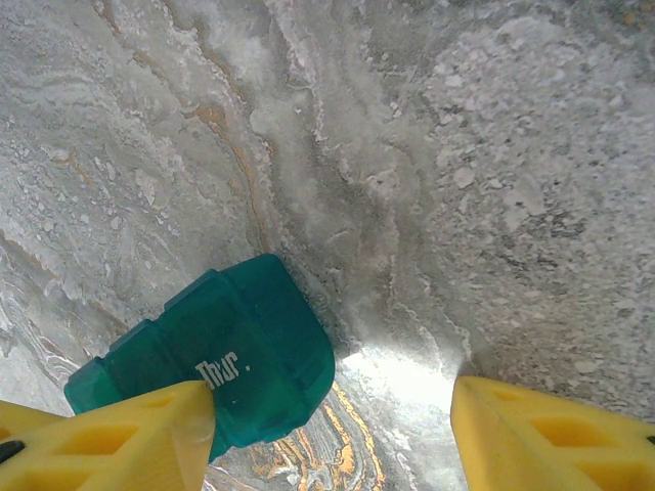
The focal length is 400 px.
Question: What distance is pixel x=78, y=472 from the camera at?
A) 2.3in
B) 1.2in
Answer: A

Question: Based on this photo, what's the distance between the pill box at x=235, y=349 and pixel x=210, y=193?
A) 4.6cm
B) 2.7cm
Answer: A

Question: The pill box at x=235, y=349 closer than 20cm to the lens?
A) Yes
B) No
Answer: A

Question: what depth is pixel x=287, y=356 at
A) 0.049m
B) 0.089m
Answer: B

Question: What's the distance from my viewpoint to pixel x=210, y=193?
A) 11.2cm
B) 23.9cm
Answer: A

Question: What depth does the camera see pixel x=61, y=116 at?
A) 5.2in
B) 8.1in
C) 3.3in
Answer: A

